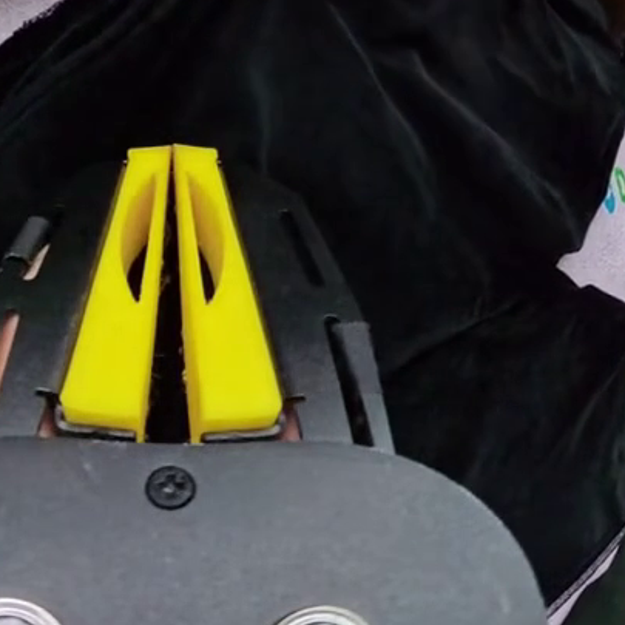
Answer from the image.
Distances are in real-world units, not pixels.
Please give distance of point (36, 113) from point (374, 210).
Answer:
~16.9 centimetres
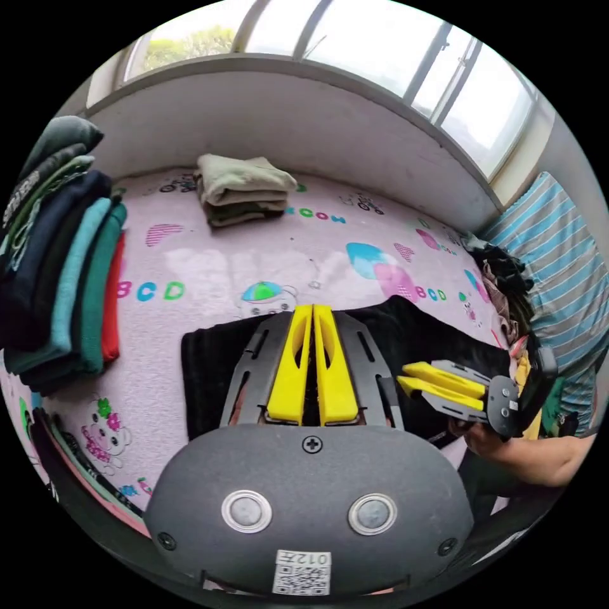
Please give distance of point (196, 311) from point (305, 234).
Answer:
~30.8 centimetres
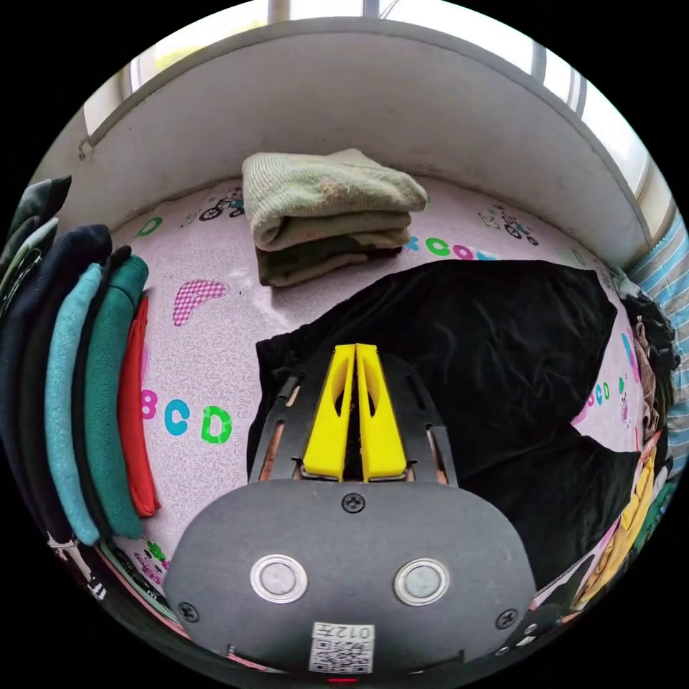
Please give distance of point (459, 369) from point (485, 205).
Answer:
~51.9 centimetres
